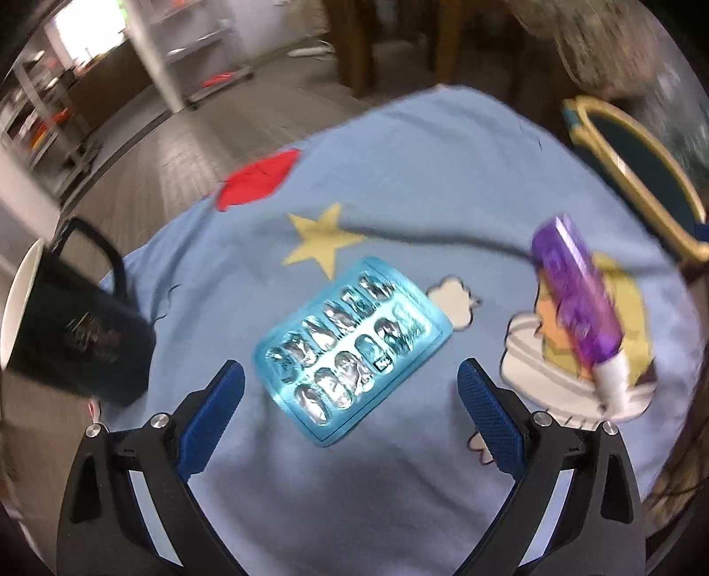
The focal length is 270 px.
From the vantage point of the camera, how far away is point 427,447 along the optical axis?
117 mm

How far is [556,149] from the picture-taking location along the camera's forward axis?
183mm

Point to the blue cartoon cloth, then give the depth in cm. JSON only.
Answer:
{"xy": [421, 177], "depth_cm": 18.8}

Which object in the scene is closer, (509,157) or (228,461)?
(228,461)

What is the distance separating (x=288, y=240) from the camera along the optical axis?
174mm

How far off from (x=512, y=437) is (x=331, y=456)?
0.092m

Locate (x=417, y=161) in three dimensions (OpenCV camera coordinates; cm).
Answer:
(5.3, -10.2, 19.6)

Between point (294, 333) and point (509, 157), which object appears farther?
point (509, 157)

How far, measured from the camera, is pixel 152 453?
0.048 m

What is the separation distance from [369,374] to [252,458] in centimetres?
8.0

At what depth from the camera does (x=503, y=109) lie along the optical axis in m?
0.217

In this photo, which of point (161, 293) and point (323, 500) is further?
point (161, 293)

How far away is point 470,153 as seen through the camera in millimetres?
193

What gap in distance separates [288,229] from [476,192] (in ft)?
0.448

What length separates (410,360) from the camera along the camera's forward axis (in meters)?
0.134

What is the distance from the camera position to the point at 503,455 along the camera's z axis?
6.4 centimetres

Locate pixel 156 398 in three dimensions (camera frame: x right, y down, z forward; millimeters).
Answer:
(-129, 72, 136)

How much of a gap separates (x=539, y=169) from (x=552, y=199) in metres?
0.035
